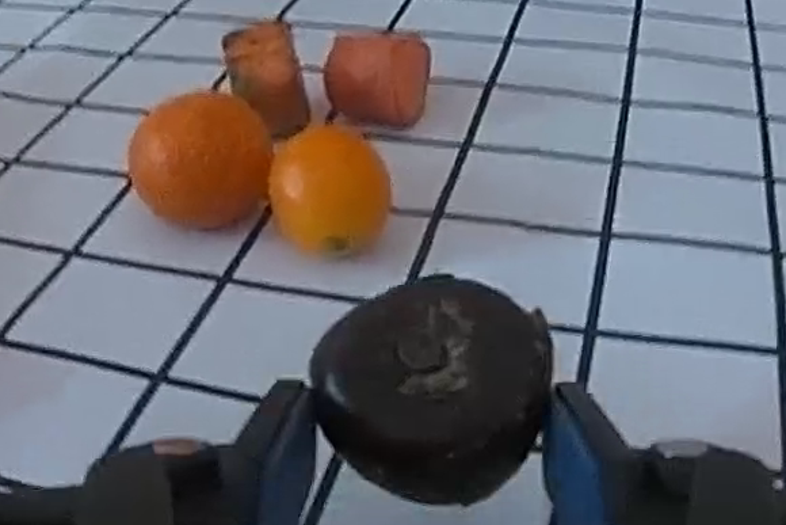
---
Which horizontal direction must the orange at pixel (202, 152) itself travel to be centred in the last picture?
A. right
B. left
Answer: A
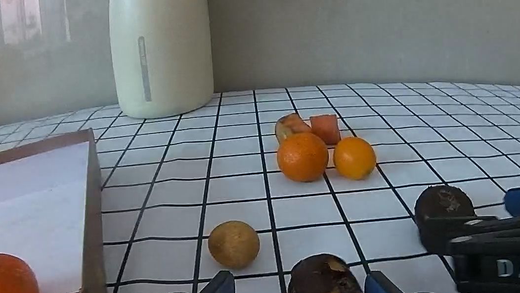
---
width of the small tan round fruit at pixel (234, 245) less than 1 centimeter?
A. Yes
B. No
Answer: B
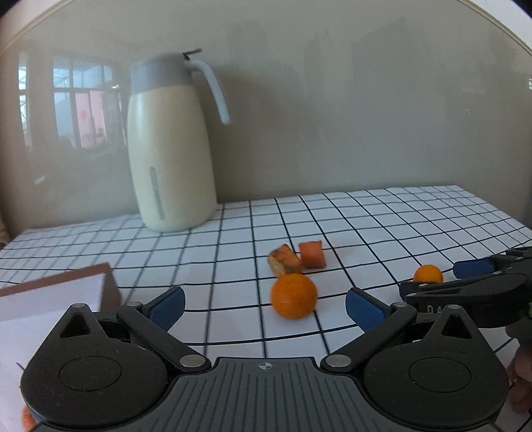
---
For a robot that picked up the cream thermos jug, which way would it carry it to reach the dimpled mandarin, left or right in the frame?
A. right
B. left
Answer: A
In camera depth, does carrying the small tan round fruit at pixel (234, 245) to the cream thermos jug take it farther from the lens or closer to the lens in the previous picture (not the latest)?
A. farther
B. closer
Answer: A
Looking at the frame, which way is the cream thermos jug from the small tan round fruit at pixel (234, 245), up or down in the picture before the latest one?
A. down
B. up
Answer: B
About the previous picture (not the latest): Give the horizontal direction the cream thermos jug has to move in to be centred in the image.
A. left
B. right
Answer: B
